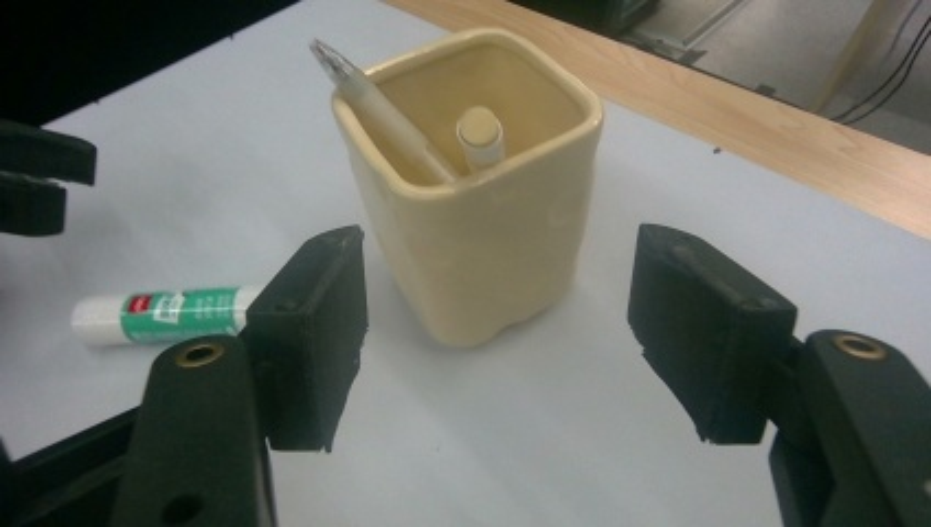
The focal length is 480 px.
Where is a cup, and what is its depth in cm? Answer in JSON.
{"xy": [484, 198], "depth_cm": 15.0}
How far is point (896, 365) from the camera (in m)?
0.065
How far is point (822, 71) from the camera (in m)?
1.426
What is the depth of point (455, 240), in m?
0.159
